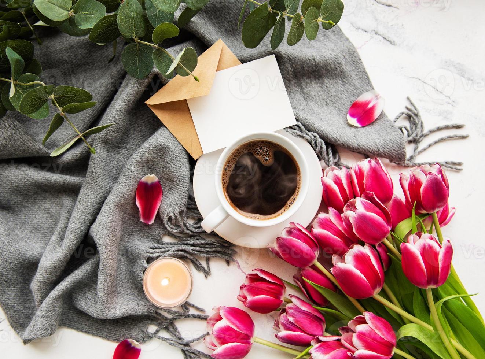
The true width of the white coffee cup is 9.7 cm.
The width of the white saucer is 13.8 cm.
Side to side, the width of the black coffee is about 8.7 cm.
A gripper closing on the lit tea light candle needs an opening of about 5.6 cm.
